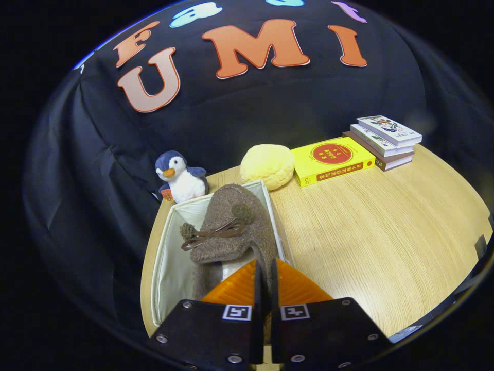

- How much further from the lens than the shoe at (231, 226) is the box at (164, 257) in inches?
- 2.8 inches.
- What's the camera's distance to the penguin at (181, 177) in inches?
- 19.8 inches.
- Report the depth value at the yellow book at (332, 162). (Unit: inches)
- 18.2 inches.
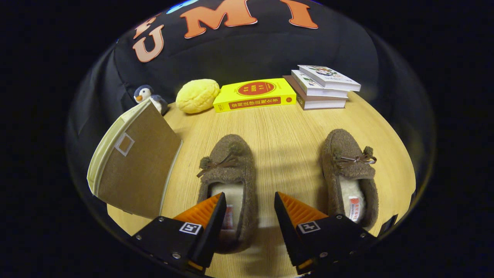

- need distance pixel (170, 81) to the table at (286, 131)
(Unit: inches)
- 29.1 inches.
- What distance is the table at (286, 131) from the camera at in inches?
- 11.7 inches.
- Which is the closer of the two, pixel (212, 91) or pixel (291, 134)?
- Pixel (291, 134).
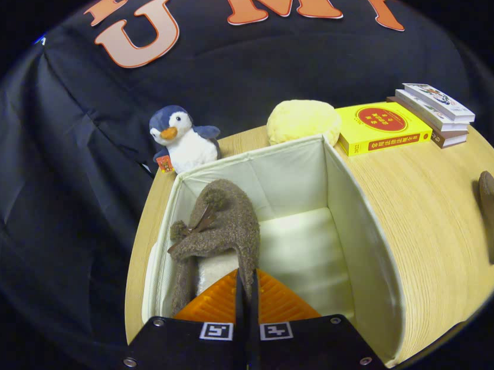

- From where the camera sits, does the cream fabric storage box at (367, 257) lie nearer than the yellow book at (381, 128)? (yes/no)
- Yes.
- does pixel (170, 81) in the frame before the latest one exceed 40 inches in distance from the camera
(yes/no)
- No.
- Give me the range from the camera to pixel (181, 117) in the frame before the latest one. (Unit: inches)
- 17.2 inches.
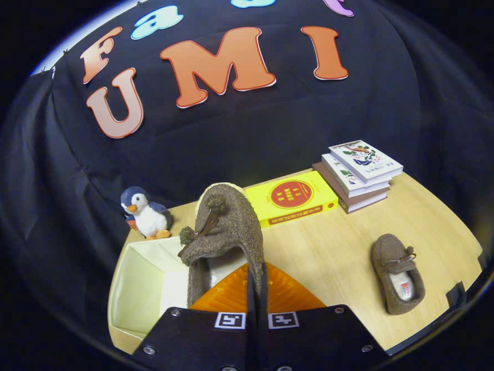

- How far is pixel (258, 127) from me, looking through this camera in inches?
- 25.3 inches.
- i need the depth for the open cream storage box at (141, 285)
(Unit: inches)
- 12.5 inches.
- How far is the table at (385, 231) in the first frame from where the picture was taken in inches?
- 10.4 inches.
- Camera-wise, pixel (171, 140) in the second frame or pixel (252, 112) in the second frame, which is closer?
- Pixel (171, 140) in the second frame.
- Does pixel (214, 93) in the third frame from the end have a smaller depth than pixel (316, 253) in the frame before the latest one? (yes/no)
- No.
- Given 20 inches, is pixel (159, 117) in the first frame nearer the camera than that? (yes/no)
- No.
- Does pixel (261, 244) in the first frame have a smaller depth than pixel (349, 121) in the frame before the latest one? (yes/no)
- Yes.
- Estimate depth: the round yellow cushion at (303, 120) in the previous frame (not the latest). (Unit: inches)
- 13.4 inches.
